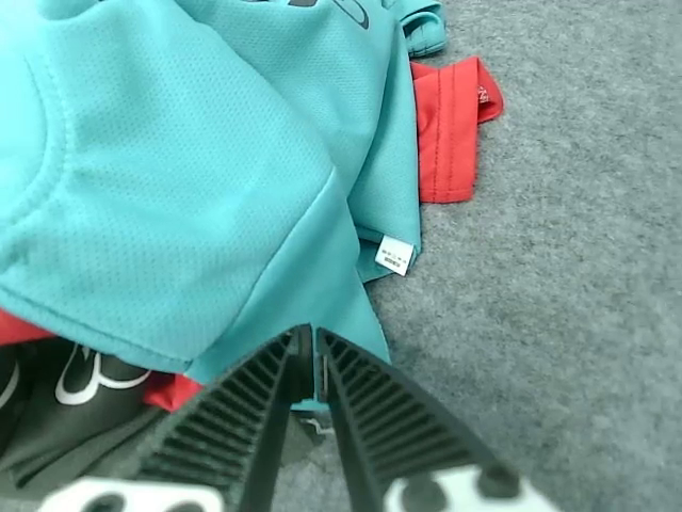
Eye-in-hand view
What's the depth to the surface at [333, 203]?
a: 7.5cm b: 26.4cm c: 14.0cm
c: 14.0cm

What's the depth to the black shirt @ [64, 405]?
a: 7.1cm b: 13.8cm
b: 13.8cm

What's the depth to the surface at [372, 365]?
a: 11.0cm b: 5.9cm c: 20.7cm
a: 11.0cm

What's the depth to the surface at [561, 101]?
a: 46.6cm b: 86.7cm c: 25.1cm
c: 25.1cm

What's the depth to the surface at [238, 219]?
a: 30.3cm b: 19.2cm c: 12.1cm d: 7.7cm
c: 12.1cm

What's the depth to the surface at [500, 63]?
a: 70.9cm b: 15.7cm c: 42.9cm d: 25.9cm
d: 25.9cm

